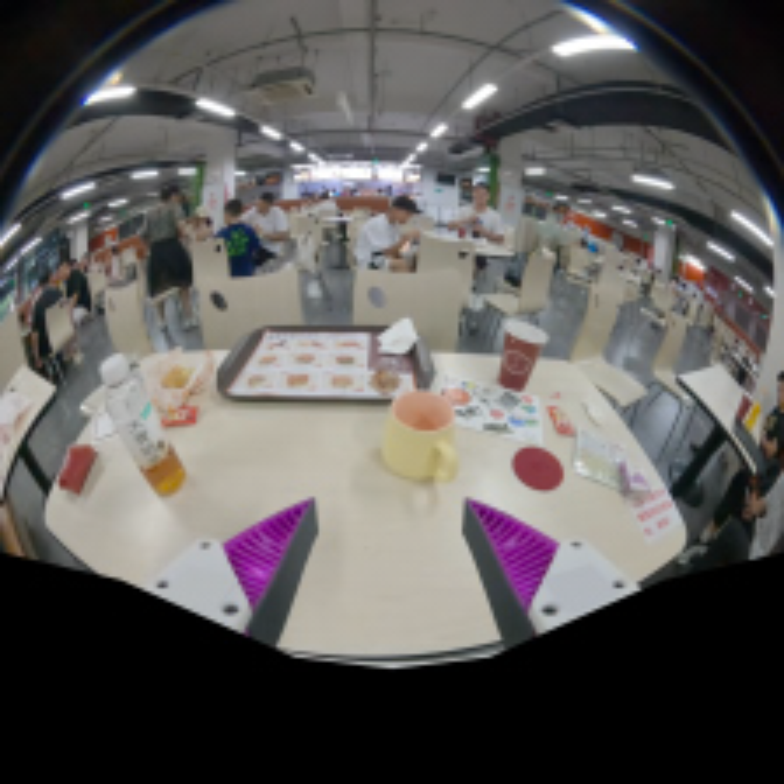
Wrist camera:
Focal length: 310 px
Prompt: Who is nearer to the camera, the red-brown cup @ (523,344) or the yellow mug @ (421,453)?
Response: yellow mug

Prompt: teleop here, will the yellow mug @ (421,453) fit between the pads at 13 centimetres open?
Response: Yes.

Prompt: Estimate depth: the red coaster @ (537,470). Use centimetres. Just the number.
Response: 41.9

